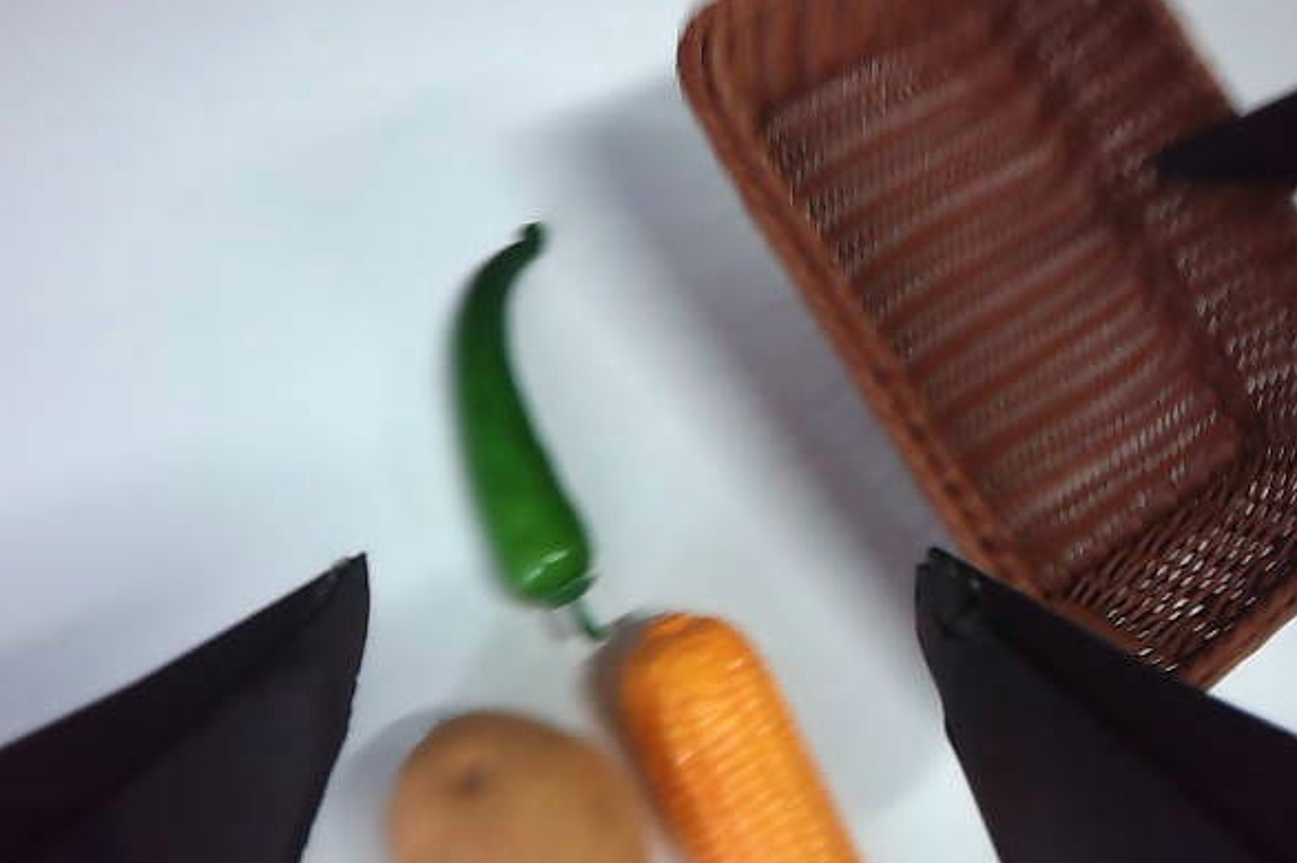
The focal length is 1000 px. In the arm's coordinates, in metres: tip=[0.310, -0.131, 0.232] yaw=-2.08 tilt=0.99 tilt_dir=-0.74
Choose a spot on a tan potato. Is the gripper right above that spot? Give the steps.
Tan potato: at (512, 819)
Spot straight below the gripper: (447, 810)
Gap right in the picture ≈ 0.015 m
Gap up in the picture ≈ -0.002 m
Picture right, in the arm's axes = (cos(yaw), sin(yaw)) = (cos(-2.08), sin(-2.08)) = (-0.487, -0.873)
Picture up, in the arm's axes = (-sin(yaw), cos(yaw)) = (0.873, -0.487)
Move = gap right × picture right + gap up × picture up = 0.015 × (-0.487, -0.873) + (-0.002) × (0.873, -0.487) = (-0.009, -0.012) m
Goal = tip + move = (0.310, -0.131) + (-0.009, -0.012) = (0.301, -0.143) m
Distance to move = √((-0.009)² + (-0.012)²) = 0.015 m
Lined up (within 0.02 m)? 0.015 < 0.02, so yes
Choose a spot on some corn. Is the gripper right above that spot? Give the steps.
Corn: at (700, 709)
Spot straight below the gripper: (447, 810)
Gap right in the picture ≈ 0.071 m
Gap up in the picture ≈ 0.033 m
Picture right, in the arm's axes = (cos(yaw), sin(yaw)) = (cos(-2.08), sin(-2.08)) = (-0.487, -0.873)
Picture up, in the arm's axes = (-sin(yaw), cos(yaw)) = (0.873, -0.487)
Move = gap right × picture right + gap up × picture up = 0.071 × (-0.487, -0.873) + 0.033 × (0.873, -0.487) = (-0.006, -0.078) m
Goal = tip + move = (0.310, -0.131) + (-0.006, -0.078) = (0.304, -0.209) m
Distance to move = √((-0.006)² + (-0.078)²) = 0.078 m
Lined up (within 0.02 m)? 0.078 ≥ 0.02, so no
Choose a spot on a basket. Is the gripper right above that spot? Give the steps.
Basket: at (1087, 339)
Spot straight below the gripper: (447, 810)
Gap right in the picture ≈ 0.232 m
Gap up in the picture ≈ 0.187 m
Picture right, in the arm's axes = (cos(yaw), sin(yaw)) = (cos(-2.08), sin(-2.08)) = (-0.487, -0.873)
Picture up, in the arm's axes = (-sin(yaw), cos(yaw)) = (0.873, -0.487)
Move = gap right × picture right + gap up × picture up = 0.232 × (-0.487, -0.873) + 0.187 × (0.873, -0.487) = (0.050, -0.294) m
Goal = tip + move = (0.310, -0.131) + (0.050, -0.294) = (0.360, -0.425) m
Distance to move = √(0.050² + (-0.294)²) = 0.298 m
Lined up (within 0.02 m)? 0.298 ≥ 0.02, so no
